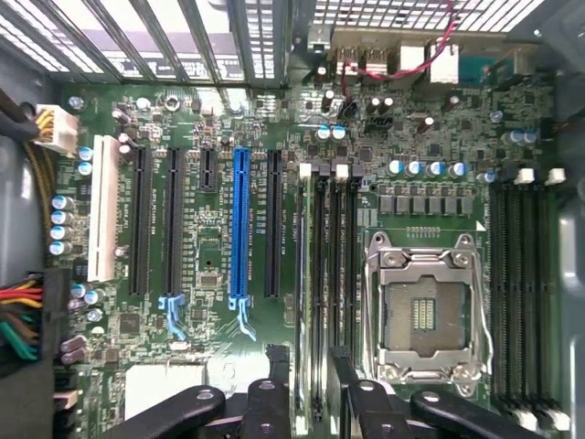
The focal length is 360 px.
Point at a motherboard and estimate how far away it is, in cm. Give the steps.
Location: (175, 219)
Opposite edges: (54, 263), (553, 254)
Size in the image = √((553 − 54)² + (263 − 254)²) = 499 px
Actual size ≈ 32.1 cm
Distance = focal length × actual size ÷ size in the image = 360 × 32.1 ÷ 499 = 23.2 cm
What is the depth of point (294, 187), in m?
0.23
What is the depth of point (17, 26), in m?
0.17
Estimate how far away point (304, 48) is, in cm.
21.8
